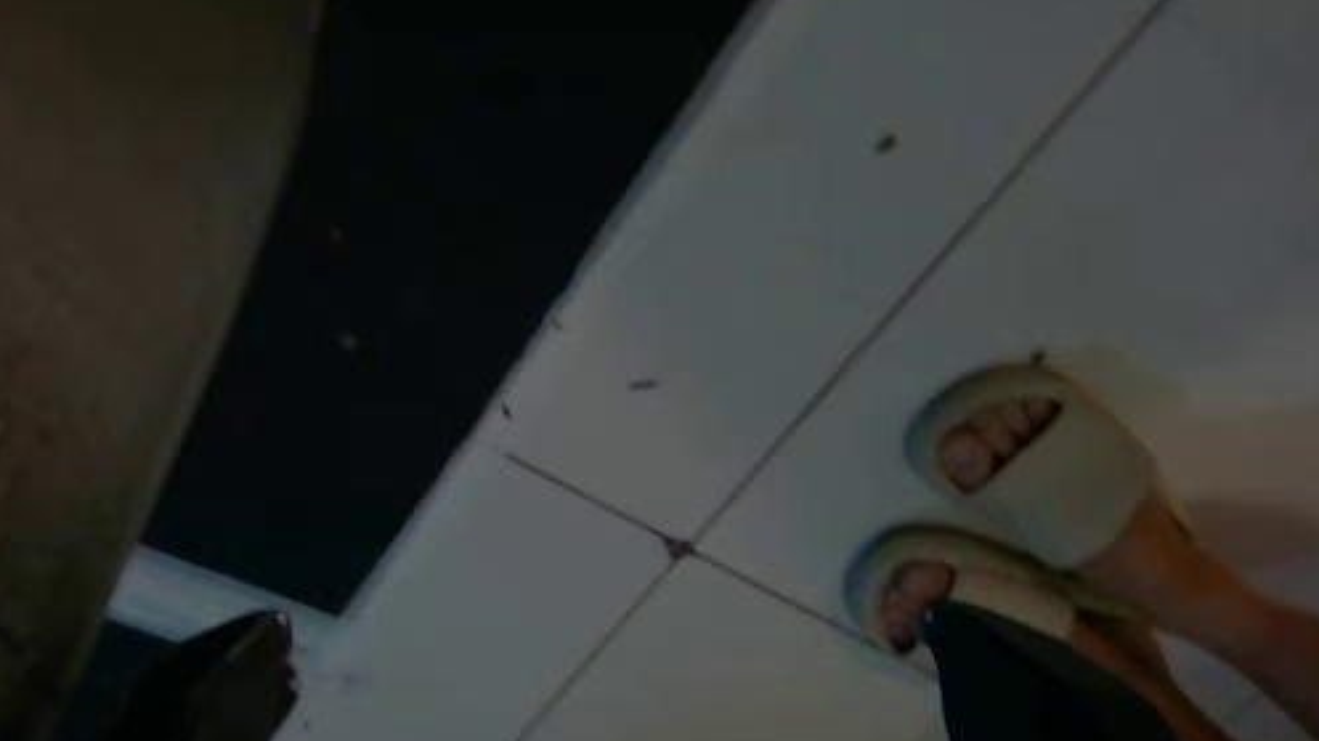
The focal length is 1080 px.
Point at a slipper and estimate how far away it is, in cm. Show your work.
Pixel: (1065, 497)
Opposite edges: (951, 389), (1119, 531)
Size in pixels = √((1119 - 951)² + (531 - 389)²) = 220 px
True size ≈ 13.8 cm
Distance = focal length × true size / size in pixels = 1080 × 13.8 / 220 = 67.7 cm
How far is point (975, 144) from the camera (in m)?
0.618
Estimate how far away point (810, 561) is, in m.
0.766
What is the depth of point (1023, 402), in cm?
69.5
